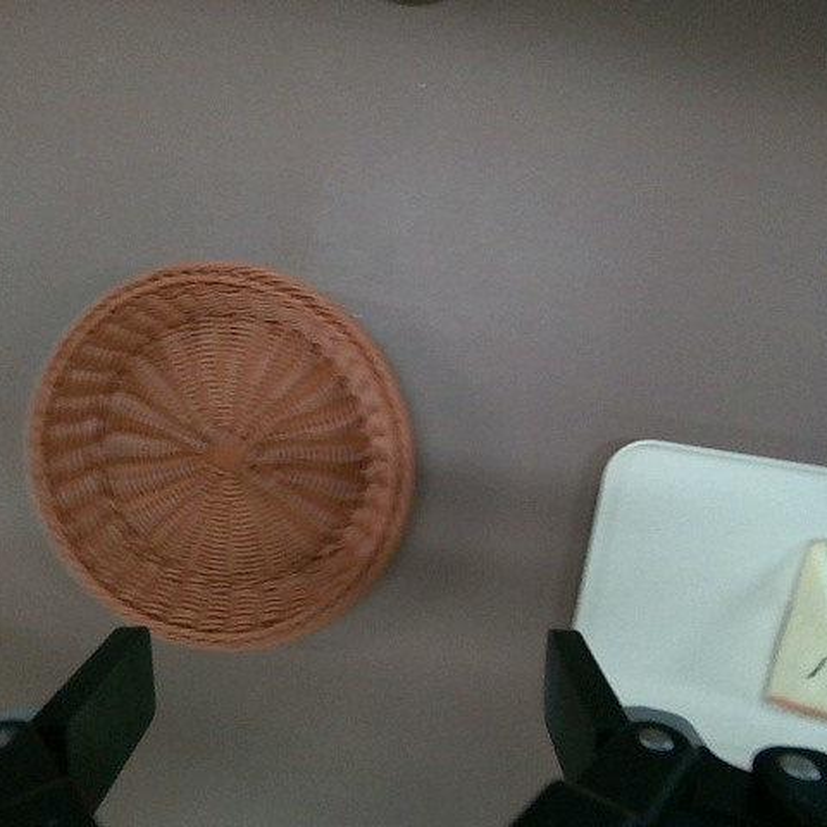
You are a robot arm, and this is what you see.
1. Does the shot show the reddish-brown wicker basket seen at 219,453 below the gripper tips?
No.
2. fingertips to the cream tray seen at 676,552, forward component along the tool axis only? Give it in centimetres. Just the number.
36.0
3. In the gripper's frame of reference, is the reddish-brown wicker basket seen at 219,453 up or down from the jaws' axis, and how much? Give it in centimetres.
down by 3.4
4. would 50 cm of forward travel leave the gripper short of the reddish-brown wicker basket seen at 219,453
No.
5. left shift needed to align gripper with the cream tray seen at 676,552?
No.
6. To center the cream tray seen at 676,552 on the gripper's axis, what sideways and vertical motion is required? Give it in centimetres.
right by 23.4; down by 11.4
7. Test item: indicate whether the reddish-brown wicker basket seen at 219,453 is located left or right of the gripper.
left
